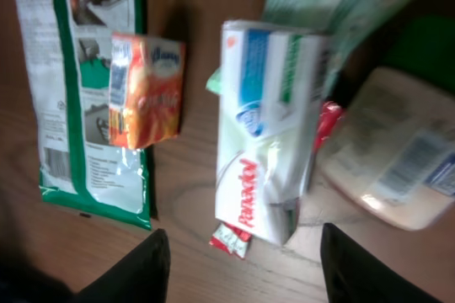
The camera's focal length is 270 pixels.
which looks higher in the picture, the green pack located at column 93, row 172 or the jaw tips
The green pack located at column 93, row 172.
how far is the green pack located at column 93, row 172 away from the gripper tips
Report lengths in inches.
8.1 in.
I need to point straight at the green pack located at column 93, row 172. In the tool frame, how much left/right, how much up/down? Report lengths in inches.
Left: 5.3 in, then down: 2.0 in.
